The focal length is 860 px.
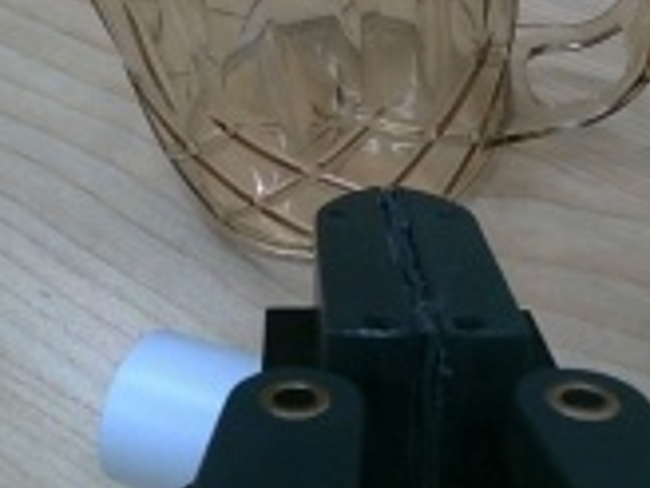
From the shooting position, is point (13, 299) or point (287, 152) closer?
point (287, 152)

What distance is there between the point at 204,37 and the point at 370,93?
0.028 meters

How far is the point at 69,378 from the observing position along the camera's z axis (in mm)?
160

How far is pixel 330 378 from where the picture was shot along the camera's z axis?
75 mm

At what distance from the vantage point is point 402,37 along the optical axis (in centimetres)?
12.7

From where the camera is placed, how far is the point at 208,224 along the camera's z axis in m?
0.176

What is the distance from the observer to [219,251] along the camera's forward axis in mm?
172

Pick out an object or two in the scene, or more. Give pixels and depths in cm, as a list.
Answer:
- cylinder (160,418): 12.8 cm

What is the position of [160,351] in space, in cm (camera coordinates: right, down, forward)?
(-2.6, 1.7, 13.6)

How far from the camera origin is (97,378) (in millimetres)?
160

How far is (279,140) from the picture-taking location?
14.0 centimetres

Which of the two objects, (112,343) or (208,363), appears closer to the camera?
(208,363)

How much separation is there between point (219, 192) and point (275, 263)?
0.021 meters

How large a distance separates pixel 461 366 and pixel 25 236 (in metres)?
0.128

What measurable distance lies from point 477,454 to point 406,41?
7.0 cm

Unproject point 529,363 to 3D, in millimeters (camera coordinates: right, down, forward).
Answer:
(19, 11, 79)

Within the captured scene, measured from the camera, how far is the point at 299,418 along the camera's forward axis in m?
0.070

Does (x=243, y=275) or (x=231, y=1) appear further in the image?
(x=243, y=275)
